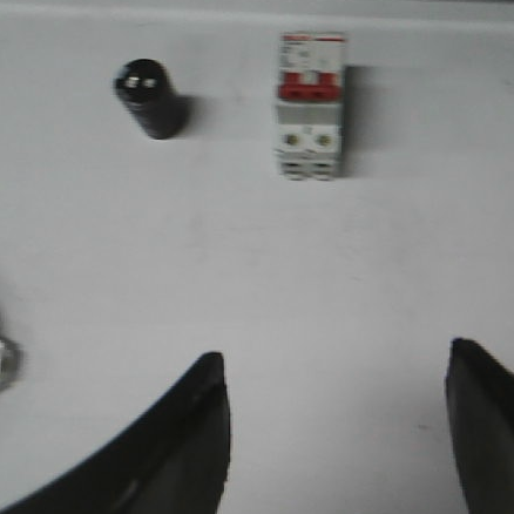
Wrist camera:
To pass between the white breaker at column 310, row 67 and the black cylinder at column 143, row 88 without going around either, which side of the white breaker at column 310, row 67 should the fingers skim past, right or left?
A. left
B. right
A.

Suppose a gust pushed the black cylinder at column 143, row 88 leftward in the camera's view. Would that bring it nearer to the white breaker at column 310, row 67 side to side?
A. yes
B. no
B.

